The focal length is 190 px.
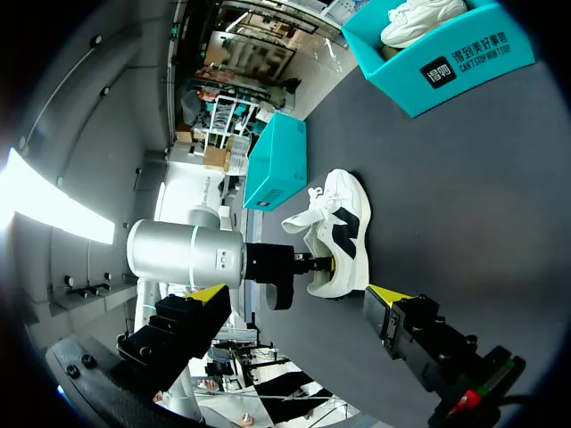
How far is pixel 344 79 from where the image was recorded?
0.492m

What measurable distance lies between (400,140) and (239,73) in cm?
365.8

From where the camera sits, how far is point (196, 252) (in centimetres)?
23.1

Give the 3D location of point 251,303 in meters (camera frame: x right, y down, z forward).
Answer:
(-0.349, 0.627, 1.274)

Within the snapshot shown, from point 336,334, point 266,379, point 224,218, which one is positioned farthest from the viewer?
point 266,379

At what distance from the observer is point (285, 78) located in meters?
3.820

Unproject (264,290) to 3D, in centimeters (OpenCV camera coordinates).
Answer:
(-17.1, 36.1, 90.4)

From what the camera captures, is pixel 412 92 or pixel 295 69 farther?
pixel 295 69

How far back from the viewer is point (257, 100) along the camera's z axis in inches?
112.76

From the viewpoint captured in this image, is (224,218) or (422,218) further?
(224,218)

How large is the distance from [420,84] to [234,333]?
8.522 feet

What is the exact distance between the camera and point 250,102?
9.356ft

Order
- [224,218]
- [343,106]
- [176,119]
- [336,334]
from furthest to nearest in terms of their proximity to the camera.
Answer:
[176,119] > [224,218] > [343,106] > [336,334]

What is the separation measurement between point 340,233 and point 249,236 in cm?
111.7

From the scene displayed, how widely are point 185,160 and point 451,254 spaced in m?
5.597

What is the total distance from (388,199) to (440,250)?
14.7cm

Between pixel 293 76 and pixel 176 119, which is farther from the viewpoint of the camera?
pixel 176 119

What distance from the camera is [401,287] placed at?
0.937 feet

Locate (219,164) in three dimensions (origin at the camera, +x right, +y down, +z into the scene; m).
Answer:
(-1.240, -0.871, 2.679)

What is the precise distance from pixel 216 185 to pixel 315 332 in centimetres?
496.9

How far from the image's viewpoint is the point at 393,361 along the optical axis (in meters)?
0.251

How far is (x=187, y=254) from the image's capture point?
8.86 inches

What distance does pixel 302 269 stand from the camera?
313mm
